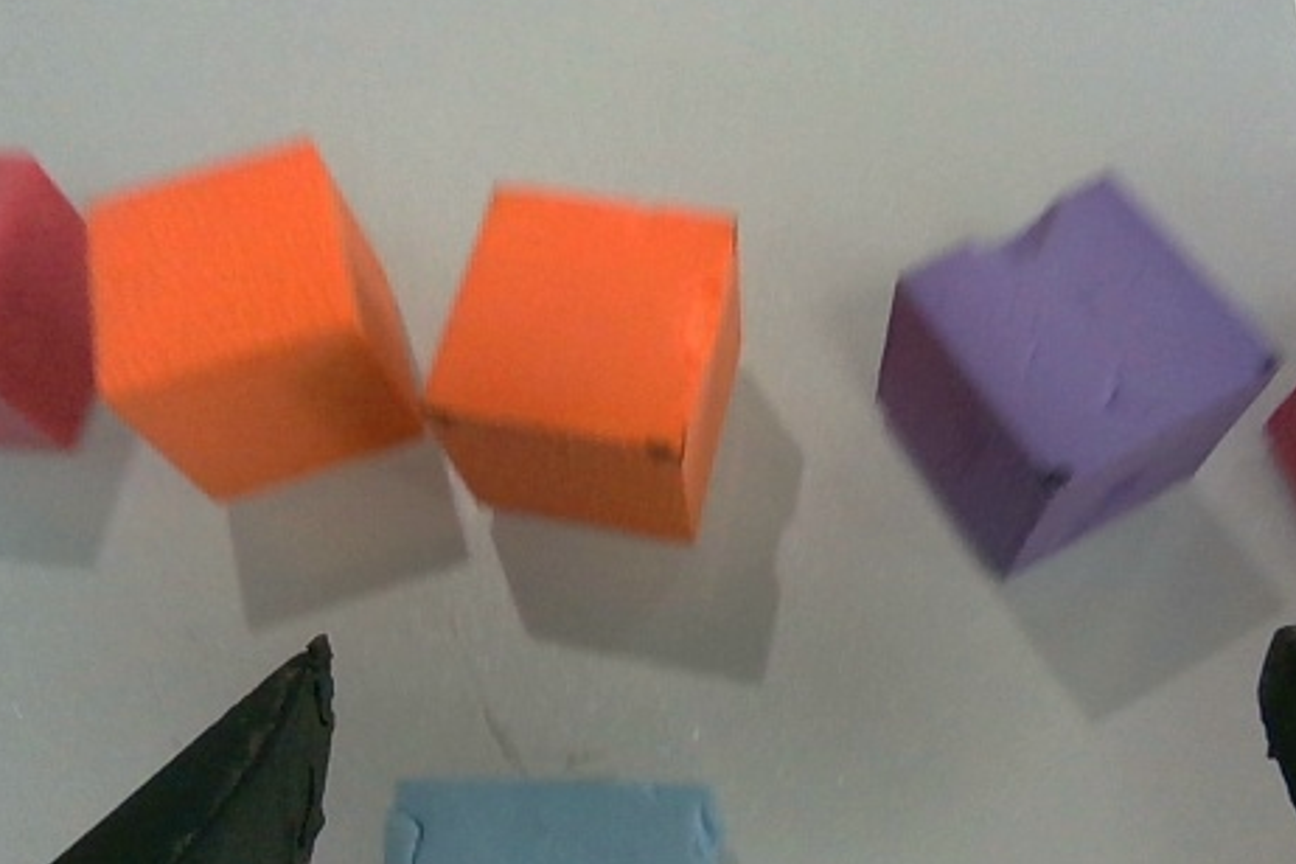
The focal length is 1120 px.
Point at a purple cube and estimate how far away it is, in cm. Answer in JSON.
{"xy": [1070, 368], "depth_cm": 23.0}
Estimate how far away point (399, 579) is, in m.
0.288
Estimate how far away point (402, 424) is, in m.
0.292
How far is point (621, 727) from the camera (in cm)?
26.7
